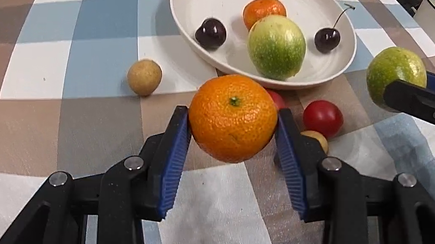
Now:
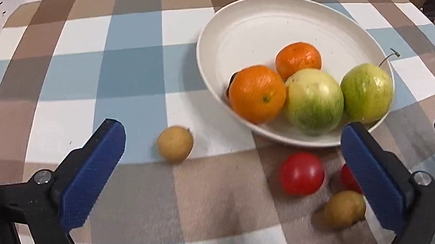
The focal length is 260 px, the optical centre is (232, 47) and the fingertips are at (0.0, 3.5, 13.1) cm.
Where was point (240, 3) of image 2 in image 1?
out of view
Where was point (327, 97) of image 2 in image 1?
[289, 40]
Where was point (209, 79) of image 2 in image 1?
[180, 22]
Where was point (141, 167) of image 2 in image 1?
[110, 100]
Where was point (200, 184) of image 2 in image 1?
[166, 118]
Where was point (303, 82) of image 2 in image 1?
[267, 23]
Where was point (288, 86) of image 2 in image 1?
[252, 29]
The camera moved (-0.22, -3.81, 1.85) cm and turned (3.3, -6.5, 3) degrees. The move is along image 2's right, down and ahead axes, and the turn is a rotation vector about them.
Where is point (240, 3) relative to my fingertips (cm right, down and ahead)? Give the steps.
Same point in image 1: out of view, so can't triangulate
Estimated depth ≈ 33.1 cm
Right of the camera = (x − centre x) × depth / focal length = (240 − 232) × 33.1 / 260 = 1.0 cm
Down from the camera = (y − centre y) × depth / focal length = (3 − 47) × 33.1 / 260 = -5.6 cm
Offset = (right, down, depth) − fingertips = (1.0, -5.6, 33.1) − (0.0, 3.5, 13.1) = (1.0, -9.1, 20.0) cm
Between the fingers? no
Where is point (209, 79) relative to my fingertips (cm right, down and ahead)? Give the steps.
Same point in image 1: (180, 22)
Lens distortion: small
Corrected for the turn = (180, 22) rotated by (-3.3, 6.5, -3) degrees = (209, 39)
Shift in y = 39 − 79 = -40 px
Pixels from centre = 39 − 47 = -8 px
Depth = (focal length × move down − pixels from centre × move ahead) / shift = (260 × (-3.81) − (-8) × 1.85) / (-40) = (-990.6 − (-14.8)) / (-40) = -975.8 / (-40) = 24.4 cm
Right of the camera = (x − centre x) × depth / focal length = (209 − 232) × 24.4 / 260 = -2.2 cm
Down from the camera = (y − centre y) × depth / focal length = (79 − 47) × 24.4 / 260 = 3.0 cm
Offset = (right, down, depth) − fingertips = (-2.2, 3.0, 24.4) − (0.0, 3.5, 13.1) = (-2.2, -0.5, 11.3) cm
Between the fingers? no
